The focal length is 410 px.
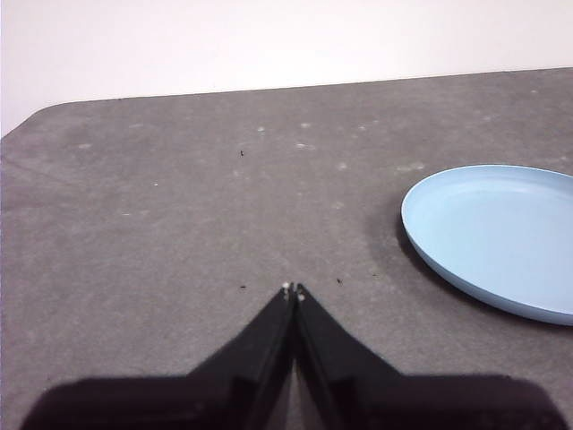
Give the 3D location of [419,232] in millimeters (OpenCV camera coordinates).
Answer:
(106, 14, 341)

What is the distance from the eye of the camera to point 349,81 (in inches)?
29.53

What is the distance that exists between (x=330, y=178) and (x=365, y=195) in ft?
0.164

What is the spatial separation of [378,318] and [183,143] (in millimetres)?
369

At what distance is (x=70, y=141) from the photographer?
558 millimetres

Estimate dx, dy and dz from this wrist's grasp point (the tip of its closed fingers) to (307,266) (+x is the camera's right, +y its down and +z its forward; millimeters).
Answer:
(11, 14, 191)

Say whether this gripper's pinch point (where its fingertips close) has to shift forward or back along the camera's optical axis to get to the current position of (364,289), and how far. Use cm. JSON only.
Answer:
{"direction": "forward", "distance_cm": 16.6}

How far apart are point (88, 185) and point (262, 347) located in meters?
0.422

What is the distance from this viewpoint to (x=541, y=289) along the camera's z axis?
287mm

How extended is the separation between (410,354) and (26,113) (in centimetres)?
75.4

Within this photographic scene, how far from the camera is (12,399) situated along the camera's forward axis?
23.3 cm

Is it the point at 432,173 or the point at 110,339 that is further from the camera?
the point at 432,173

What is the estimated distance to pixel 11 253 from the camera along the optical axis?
0.349m

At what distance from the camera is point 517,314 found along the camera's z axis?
257mm

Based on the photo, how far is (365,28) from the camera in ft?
2.310

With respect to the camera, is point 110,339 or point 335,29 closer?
point 110,339

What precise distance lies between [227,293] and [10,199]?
28.7 cm

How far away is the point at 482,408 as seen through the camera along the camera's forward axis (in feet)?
0.171

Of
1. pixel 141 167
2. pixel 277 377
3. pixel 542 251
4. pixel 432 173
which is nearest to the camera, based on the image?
pixel 277 377

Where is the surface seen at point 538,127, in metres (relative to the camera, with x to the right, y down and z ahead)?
(0.328, -0.118, 0.546)

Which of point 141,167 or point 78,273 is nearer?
point 78,273

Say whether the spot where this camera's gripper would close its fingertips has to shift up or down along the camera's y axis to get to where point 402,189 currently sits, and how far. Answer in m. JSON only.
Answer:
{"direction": "up", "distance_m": 0.054}

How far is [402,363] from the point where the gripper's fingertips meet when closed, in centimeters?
14.5

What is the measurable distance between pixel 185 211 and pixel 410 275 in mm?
218

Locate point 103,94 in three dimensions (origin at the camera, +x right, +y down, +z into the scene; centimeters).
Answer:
(-33.0, -21.1, 71.0)

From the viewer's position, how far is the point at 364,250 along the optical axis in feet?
1.110

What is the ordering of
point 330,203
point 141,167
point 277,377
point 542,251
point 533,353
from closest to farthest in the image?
point 277,377 < point 533,353 < point 542,251 < point 330,203 < point 141,167
